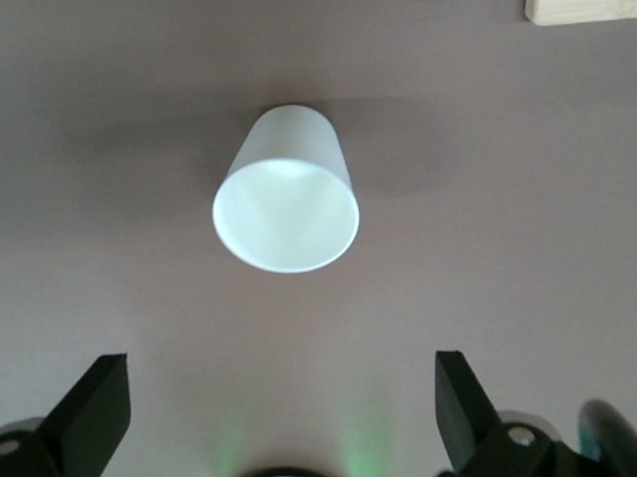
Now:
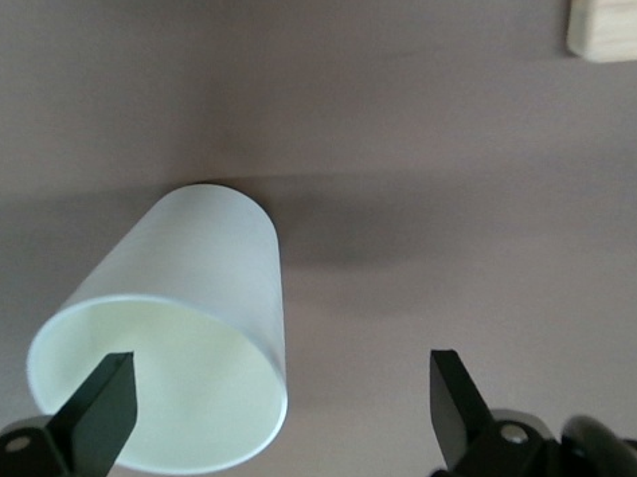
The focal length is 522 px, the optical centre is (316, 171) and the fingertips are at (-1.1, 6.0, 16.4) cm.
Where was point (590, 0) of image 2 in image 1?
out of view
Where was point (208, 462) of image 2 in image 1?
[308, 265]
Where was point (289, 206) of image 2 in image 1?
[345, 120]
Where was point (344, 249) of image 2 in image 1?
[381, 150]
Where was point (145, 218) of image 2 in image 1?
[256, 126]
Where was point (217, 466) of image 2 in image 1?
[313, 267]
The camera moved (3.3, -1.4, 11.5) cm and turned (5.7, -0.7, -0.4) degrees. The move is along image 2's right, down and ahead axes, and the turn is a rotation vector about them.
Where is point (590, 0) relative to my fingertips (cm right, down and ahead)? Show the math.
In image 1: out of view, so can't triangulate
Depth by eye ≈ 16.2 cm
Right of the camera = (x - centre x) × depth / focal length = (590 - 316) × 16.2 / 522 = 8.5 cm
Down from the camera = (y - centre y) × depth / focal length = (0 - 171) × 16.2 / 522 = -5.3 cm
From the fingertips = (right, down, depth) - fingertips = (8.5, -5.3, 16.2) - (-1.1, 6.0, 16.4) = (9.6, -11.3, -0.2) cm
If I closed now, would that point be between the fingertips? no
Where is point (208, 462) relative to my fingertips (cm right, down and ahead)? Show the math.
In image 1: (308, 265)
Lens distortion: small
Without the rotation = (308, 265) rotated by (-5.7, 0.7, 0.4) degrees = (313, 320)
Disparity in y = 320 - 462 = -142 px
Pixels from centre = 320 - 171 = 149 px
Depth = (focal length × move down - pixels from centre × move ahead) / disparity = (522 × (-1.4) - 149 × 11.5) / (-142) = (-730.8 - 1713.5) / (-142) = -2444.3 / (-142) = 17.2 cm
Right of the camera = (x - centre x) × depth / focal length = (208 - 316) × 17.2 / 522 = -3.6 cm
Down from the camera = (y - centre y) × depth / focal length = (462 - 171) × 17.2 / 522 = 9.6 cm
From the fingertips = (right, down, depth) - fingertips = (-3.6, 9.6, 17.2) - (-1.1, 6.0, 16.4) = (-2.5, 3.6, 0.8) cm
If I closed now, would that point be between the fingertips? no
